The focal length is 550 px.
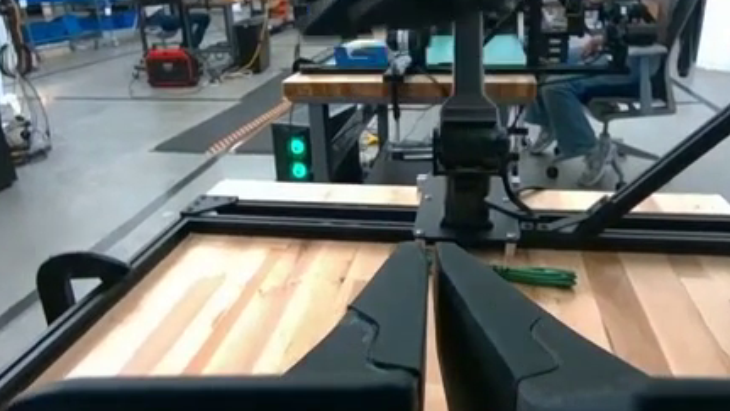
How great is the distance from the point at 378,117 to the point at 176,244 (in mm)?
2024

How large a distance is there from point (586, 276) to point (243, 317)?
37.4cm

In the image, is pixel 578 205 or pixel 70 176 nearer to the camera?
pixel 578 205

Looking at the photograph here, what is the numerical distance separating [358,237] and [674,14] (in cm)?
227.7

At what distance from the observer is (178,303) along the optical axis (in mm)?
603

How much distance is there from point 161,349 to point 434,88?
1.258 m

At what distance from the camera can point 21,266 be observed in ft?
7.948

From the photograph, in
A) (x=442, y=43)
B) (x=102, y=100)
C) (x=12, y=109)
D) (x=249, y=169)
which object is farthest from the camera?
(x=102, y=100)

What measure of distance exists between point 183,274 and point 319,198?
0.228m

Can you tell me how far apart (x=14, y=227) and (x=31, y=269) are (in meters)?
0.538

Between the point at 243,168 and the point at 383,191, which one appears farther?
the point at 243,168

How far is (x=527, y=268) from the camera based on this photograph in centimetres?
60.8

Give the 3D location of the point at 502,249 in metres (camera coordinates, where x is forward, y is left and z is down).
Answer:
(0.653, -0.165, 0.052)

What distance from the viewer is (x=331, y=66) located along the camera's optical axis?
1.850 metres

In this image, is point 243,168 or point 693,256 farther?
point 243,168

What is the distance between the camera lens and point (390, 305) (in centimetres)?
7.7

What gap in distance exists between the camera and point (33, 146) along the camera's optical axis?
3.802m

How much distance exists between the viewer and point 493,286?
0.084 m

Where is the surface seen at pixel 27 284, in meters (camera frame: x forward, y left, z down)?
(2.273, 1.350, 0.317)

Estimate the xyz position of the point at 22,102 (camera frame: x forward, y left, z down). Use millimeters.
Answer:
(4008, 2461, -748)

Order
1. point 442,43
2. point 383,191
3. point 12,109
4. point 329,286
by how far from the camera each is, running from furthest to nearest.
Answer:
1. point 12,109
2. point 442,43
3. point 383,191
4. point 329,286

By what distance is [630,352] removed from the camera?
48.7 cm

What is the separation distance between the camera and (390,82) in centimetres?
163.6
